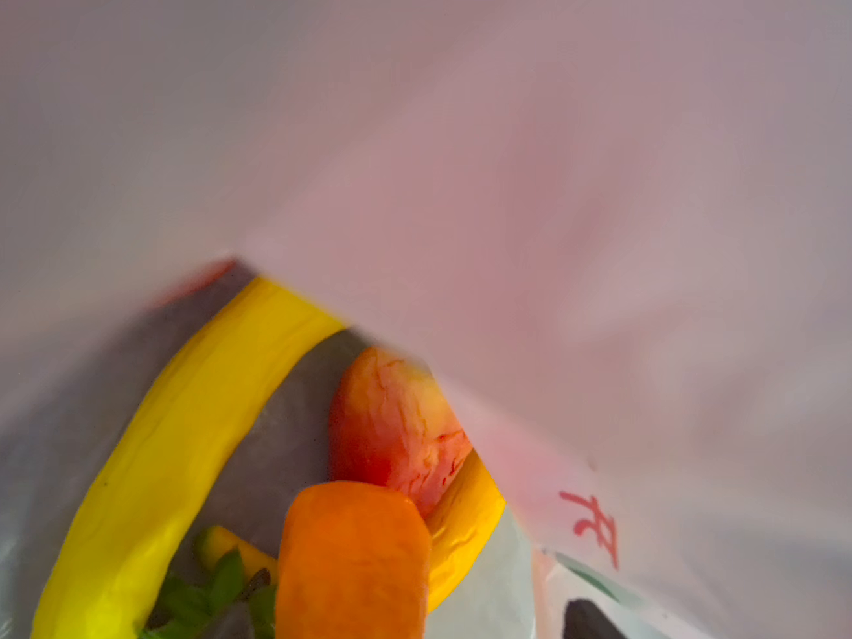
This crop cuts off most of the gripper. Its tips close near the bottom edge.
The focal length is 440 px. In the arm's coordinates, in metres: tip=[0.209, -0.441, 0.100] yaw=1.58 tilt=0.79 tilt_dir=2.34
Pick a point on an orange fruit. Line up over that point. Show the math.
Orange fruit: at (352, 604)
Going straight down, the gripper lands at: (354, 600)
Gap right in the picture ≈ 0.000 m
Gap up in the picture ≈ -0.002 m
Picture right, in the arm's axes = (cos(yaw), sin(yaw)) = (cos(1.58), sin(1.58)) = (-0.009, 1.000)
Picture up, in the arm's axes = (-sin(yaw), cos(yaw)) = (-1.000, -0.009)
Move = gap right * picture right + gap up * picture up = 0.000 * (-0.009, 1.000) + (-0.002) * (-1.000, -0.009) = (0.002, 0.000) m
New position = tip + move = (0.209, -0.441) + (0.002, 0.000) = (0.211, -0.441) m
Distance to move = sqrt(0.002^2 + 0.000^2) = 0.002 m
Lined up already (within 0.02 m)? 0.002 < 0.02, so yes
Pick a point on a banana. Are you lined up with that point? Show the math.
Banana: at (173, 484)
Going straight down, the gripper lands at: (354, 600)
Gap right in the picture ≈ -0.036 m
Gap up in the picture ≈ 0.025 m
Picture right, in the arm's axes = (cos(yaw), sin(yaw)) = (cos(1.58), sin(1.58)) = (-0.009, 1.000)
Picture up, in the arm's axes = (-sin(yaw), cos(yaw)) = (-1.000, -0.009)
Move = gap right * picture right + gap up * picture up = -0.036 * (-0.009, 1.000) + 0.025 * (-1.000, -0.009) = (-0.025, -0.036) m
New position = tip + move = (0.209, -0.441) + (-0.025, -0.036) = (0.184, -0.477) m
Distance to move = sqrt((-0.025)^2 + (-0.036)^2) = 0.044 m
Lined up (within 0.02 m)? 0.044 >= 0.02, so no
